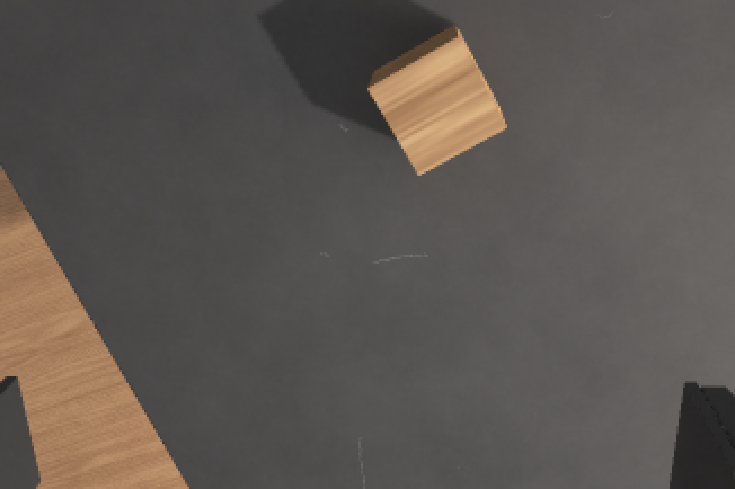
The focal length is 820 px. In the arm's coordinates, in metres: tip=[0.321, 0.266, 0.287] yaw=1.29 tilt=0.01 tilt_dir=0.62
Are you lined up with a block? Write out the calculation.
Block: pixel (436, 100)
Going straight down, the gripper lands at: (413, 39)
Gap right in the image ≈ 0.011 m
Gap up in the image ≈ -0.022 m
Image right, in the arm's axes = (cos(yaw), sin(yaw)) = (cos(1.29), sin(1.29)) = (0.277, 0.961)
Image up, in the arm's axes = (-sin(yaw), cos(yaw)) = (-0.961, 0.277)
Move = gap right × image right + gap up × image up = 0.011 × (0.277, 0.961) + (-0.022) × (-0.961, 0.277) = (0.024, 0.004) m
Goal = tip + move = (0.321, 0.266) + (0.024, 0.004) = (0.345, 0.270) m
Length of the move = √(0.024² + 0.004²) = 0.024 m
Lined up (within 0.02 m)? 0.024 ≥ 0.02, so no
